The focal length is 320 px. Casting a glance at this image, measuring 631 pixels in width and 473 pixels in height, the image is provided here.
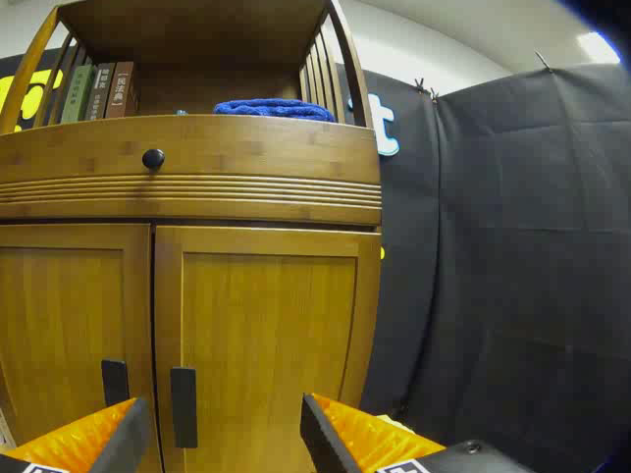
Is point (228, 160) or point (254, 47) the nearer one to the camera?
point (228, 160)

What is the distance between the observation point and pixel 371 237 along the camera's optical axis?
0.401 m

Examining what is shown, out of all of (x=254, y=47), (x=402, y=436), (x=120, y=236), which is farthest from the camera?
(x=254, y=47)

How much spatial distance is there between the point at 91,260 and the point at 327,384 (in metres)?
0.349

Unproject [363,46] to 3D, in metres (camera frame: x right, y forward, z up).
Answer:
(0.300, 1.209, 0.981)

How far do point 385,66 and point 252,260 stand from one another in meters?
1.331

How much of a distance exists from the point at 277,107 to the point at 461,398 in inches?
48.88

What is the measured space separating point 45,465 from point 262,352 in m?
0.317

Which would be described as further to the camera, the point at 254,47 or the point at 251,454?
the point at 254,47

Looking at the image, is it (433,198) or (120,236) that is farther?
(433,198)

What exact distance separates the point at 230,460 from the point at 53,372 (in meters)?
0.288

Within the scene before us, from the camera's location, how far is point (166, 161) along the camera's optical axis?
0.335 m

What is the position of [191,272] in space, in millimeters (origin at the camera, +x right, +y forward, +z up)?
(-138, 331, -46)

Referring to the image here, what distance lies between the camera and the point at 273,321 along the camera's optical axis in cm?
35.6

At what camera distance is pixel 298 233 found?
1.217 ft

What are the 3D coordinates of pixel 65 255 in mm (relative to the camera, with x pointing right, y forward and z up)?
(-294, 286, -22)

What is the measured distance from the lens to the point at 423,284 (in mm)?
1106

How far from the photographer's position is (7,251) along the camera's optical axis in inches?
10.10

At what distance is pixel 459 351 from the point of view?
3.425 feet

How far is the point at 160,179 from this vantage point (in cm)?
33.1

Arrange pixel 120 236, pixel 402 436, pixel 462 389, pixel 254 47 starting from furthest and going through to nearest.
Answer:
pixel 462 389, pixel 254 47, pixel 120 236, pixel 402 436

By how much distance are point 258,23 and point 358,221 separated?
0.580m

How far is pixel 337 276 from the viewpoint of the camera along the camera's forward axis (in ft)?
1.258
